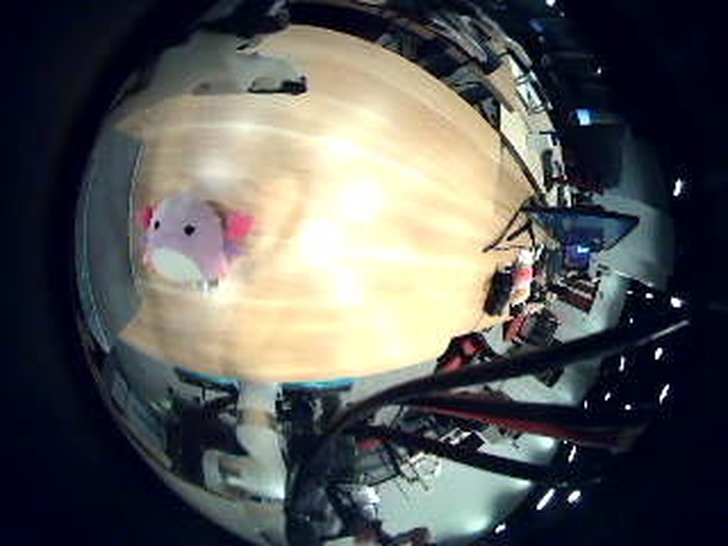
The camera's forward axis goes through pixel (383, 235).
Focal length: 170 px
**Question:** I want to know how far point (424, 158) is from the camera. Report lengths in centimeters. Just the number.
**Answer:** 30.5

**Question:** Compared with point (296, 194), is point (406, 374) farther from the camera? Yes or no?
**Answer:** Yes.

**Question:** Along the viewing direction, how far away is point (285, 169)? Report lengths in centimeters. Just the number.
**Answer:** 21.6

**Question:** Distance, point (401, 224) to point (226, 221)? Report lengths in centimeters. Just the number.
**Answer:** 29.2

